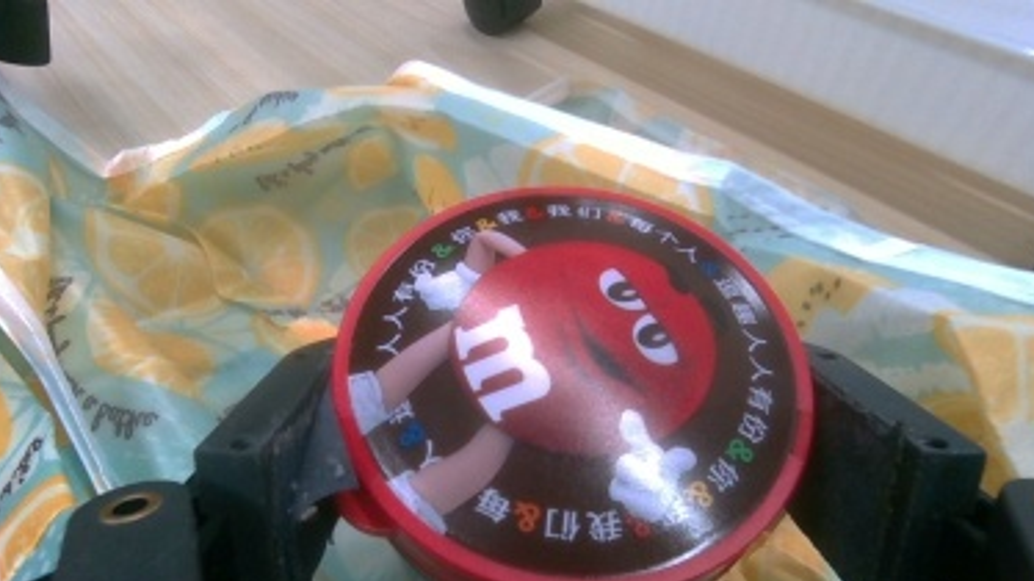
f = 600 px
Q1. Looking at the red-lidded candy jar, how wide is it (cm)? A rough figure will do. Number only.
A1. 6

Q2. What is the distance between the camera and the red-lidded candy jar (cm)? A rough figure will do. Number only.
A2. 8

